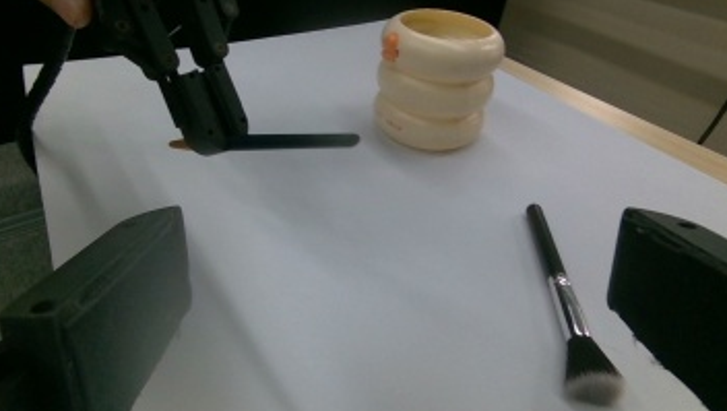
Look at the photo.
camera range to the black makeup brush at x=560, y=296 (centimetres): 26.7
distant one of the spot at pixel x=558, y=143, the cream ringed cup at x=438, y=75: spot at pixel x=558, y=143
nearest to cam (the spot at pixel x=151, y=67|the spot at pixel x=554, y=176): spot at pixel x=151, y=67
range to the spot at pixel x=91, y=360 (centimetres): 6.0
